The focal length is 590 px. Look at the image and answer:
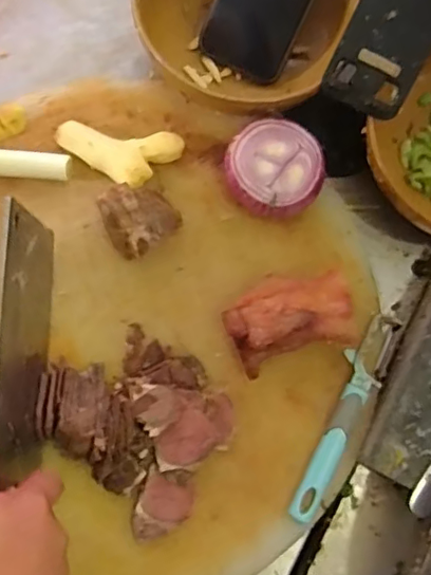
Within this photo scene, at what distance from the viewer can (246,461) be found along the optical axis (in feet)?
1.571

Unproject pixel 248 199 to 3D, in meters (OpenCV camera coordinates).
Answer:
(0.027, -0.072, 0.474)

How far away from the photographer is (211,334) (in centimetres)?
48.9

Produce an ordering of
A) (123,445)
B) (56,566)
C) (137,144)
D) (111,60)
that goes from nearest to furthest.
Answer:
(56,566) < (123,445) < (137,144) < (111,60)

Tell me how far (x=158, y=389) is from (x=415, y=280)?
24.8 centimetres

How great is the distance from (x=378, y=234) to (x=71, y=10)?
1.147 ft

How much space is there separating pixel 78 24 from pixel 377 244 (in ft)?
1.117

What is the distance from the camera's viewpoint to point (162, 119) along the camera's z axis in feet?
1.665

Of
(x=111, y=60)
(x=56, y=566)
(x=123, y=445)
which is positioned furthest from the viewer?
(x=111, y=60)

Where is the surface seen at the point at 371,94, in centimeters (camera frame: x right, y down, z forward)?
(12.4, -15.3, 46.2)

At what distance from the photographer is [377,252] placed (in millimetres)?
528

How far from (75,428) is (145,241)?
5.87 inches

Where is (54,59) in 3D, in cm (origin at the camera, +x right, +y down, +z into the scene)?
(-14.8, -20.9, 53.3)

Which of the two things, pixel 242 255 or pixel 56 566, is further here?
pixel 242 255

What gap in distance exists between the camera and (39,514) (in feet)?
1.125

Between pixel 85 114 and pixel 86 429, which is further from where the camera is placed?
pixel 85 114

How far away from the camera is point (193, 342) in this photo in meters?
0.488

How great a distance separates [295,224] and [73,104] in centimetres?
21.7

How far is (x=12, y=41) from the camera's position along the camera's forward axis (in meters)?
0.528

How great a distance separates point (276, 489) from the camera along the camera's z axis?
0.473m

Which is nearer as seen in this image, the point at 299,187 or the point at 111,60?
the point at 299,187

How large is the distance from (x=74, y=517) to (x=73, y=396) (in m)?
0.094

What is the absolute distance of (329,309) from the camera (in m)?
0.453
